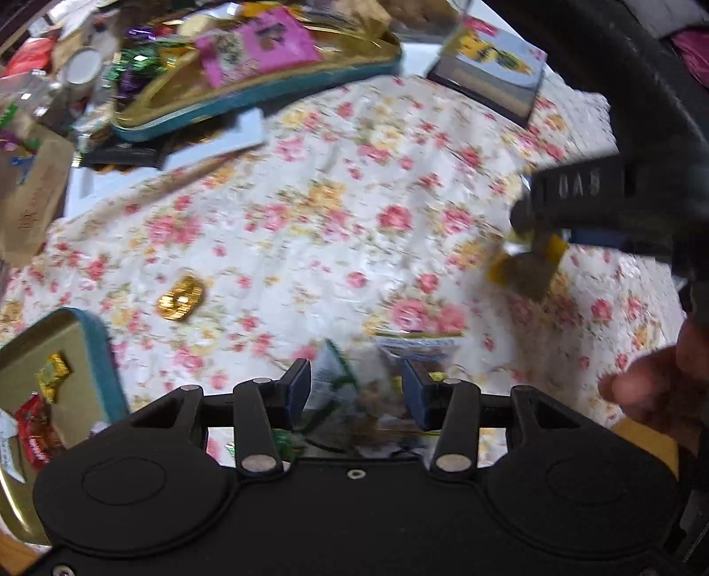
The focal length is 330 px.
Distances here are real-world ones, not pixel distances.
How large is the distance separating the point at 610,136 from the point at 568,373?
1.024ft

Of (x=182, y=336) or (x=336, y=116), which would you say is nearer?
(x=182, y=336)

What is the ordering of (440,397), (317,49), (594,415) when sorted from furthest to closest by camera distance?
(317,49)
(594,415)
(440,397)

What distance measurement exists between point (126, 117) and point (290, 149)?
15.1cm

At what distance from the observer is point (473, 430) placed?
7.2cm

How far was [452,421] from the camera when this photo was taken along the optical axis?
3.00 inches

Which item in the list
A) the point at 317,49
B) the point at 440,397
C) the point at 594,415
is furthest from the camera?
the point at 317,49

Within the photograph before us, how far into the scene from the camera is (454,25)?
29.6 centimetres

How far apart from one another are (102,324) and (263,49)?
10.89 inches

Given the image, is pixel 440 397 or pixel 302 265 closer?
pixel 440 397

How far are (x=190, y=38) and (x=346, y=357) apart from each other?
0.314 metres

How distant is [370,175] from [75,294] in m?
0.292

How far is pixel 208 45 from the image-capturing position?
21.6cm

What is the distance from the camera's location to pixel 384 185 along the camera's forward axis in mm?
254

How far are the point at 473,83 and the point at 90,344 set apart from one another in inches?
16.73

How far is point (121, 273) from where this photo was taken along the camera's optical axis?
0.231 meters

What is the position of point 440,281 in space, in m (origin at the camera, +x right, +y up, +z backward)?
(0.061, 0.005, -0.242)

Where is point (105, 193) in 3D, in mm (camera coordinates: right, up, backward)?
(-231, 87, -228)

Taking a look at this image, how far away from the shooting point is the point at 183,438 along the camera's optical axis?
62mm

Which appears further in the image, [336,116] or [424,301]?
[336,116]

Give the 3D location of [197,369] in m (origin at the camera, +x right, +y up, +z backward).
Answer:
(-0.118, -0.059, -0.218)

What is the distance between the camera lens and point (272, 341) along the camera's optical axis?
22.6 centimetres

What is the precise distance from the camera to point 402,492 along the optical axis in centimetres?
5.3
